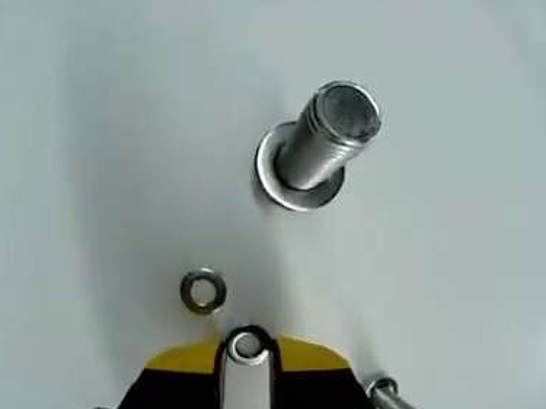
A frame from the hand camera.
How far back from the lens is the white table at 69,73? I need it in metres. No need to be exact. The white table at 69,73 lies at roughly 0.14 metres from the camera.
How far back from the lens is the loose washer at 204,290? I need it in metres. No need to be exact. The loose washer at 204,290 lies at roughly 0.12 metres from the camera.
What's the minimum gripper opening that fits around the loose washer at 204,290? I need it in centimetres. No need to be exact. Width-wise, the loose washer at 204,290 comes in at 2 centimetres.
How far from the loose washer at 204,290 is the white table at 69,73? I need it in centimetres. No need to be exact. The loose washer at 204,290 lies at a distance from the white table at 69,73 of about 13 centimetres.
